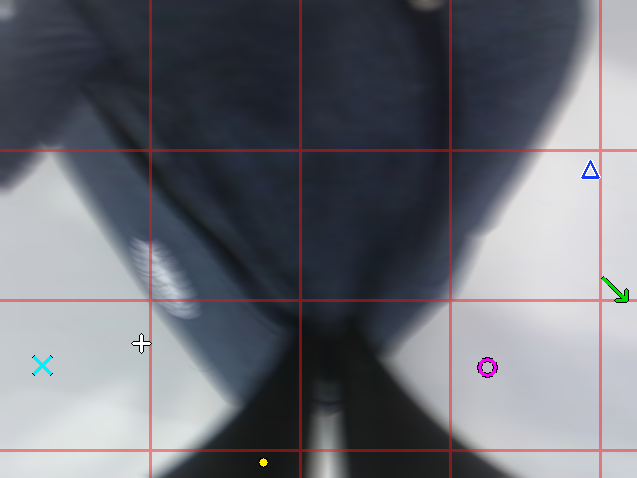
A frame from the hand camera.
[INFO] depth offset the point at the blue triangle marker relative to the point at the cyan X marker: 9 centimetres.
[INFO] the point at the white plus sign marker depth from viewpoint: 21 centimetres.
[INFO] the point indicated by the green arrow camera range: 24 centimetres.
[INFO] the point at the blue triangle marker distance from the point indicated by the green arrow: 8 centimetres.
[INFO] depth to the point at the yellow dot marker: 6 centimetres.
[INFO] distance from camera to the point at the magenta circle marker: 21 centimetres.
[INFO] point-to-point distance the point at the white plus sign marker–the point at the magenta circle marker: 15 centimetres.
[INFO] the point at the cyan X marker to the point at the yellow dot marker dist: 17 centimetres.
